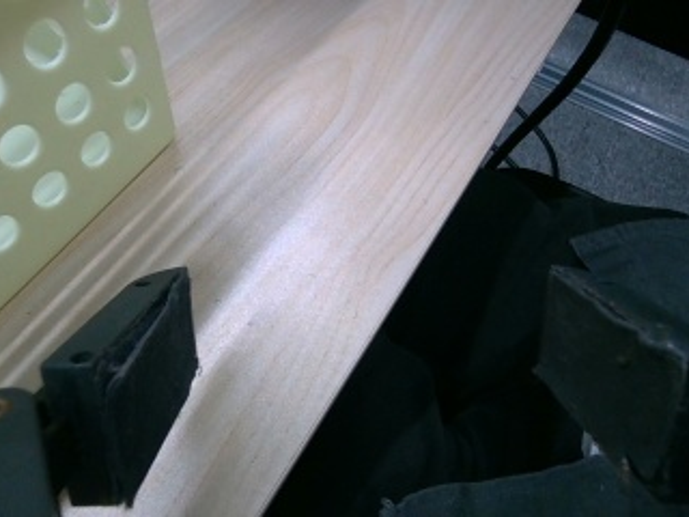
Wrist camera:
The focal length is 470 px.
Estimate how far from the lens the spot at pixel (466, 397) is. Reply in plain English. From the lens, the spot at pixel (466, 397) is about 24.1cm away.
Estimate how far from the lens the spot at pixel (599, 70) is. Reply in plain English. From the lens, the spot at pixel (599, 70) is about 120.7cm away.
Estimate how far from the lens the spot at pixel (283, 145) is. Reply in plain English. From the lens, the spot at pixel (283, 145) is about 15.2cm away.
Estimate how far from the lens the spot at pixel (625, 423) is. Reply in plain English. From the lens, the spot at pixel (625, 423) is about 7.4cm away.
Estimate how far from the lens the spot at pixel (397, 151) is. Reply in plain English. From the lens, the spot at pixel (397, 151) is about 15.5cm away.
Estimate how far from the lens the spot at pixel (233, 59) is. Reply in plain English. From the lens, the spot at pixel (233, 59) is about 16.8cm away.
